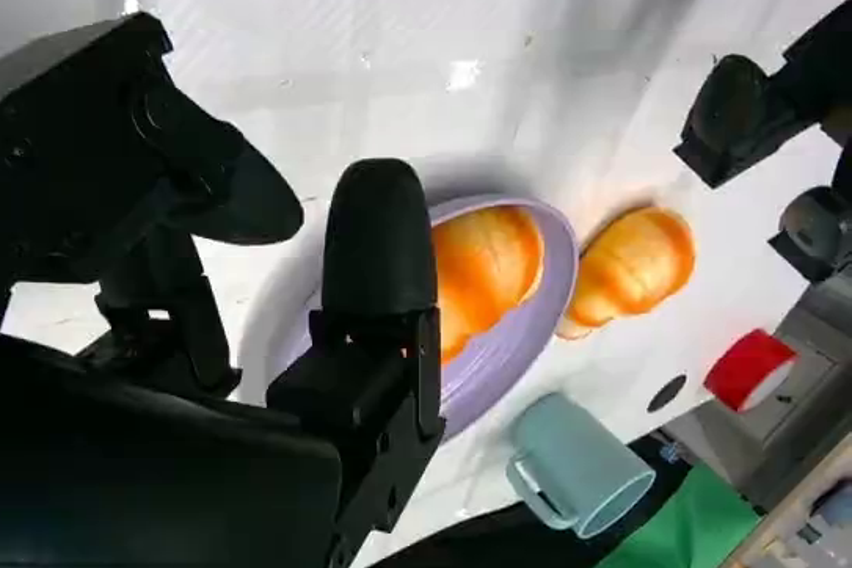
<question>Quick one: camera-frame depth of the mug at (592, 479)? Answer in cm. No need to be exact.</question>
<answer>46 centimeters</answer>
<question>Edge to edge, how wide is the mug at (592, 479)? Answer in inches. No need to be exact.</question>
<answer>5 inches</answer>
